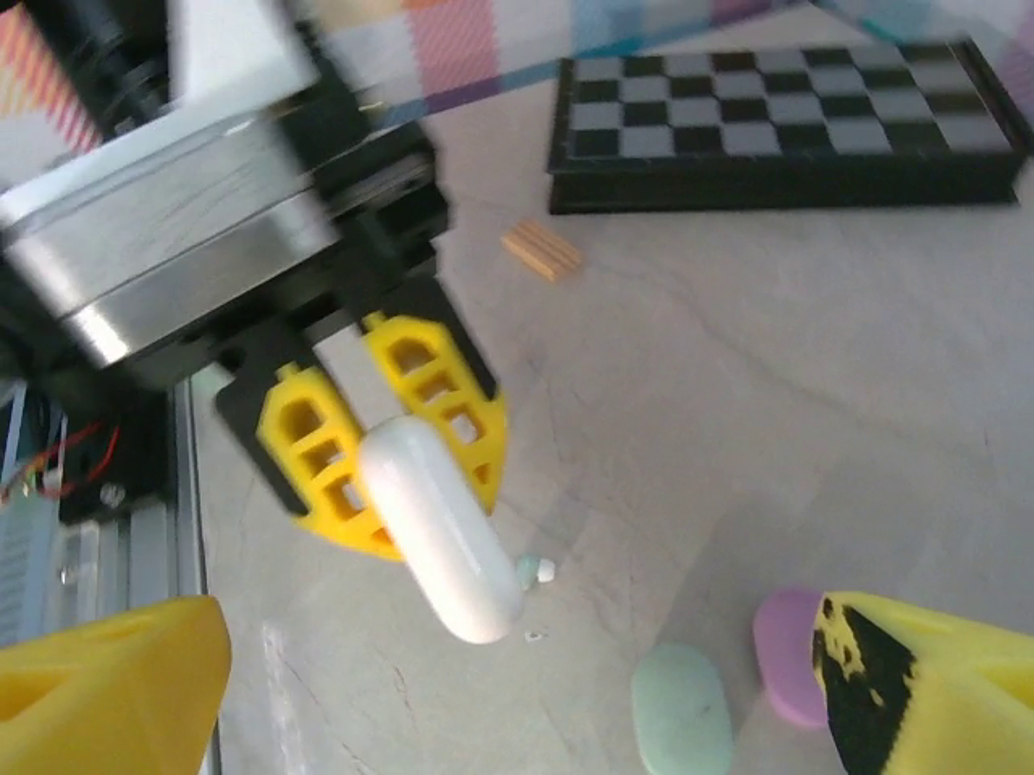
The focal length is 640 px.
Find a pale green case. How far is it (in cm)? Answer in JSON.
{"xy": [682, 711], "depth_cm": 27.5}
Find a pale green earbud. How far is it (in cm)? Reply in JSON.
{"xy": [532, 569], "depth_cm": 34.0}
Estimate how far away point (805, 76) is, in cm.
53.7
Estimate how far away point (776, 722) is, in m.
0.292
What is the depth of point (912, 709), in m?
0.071
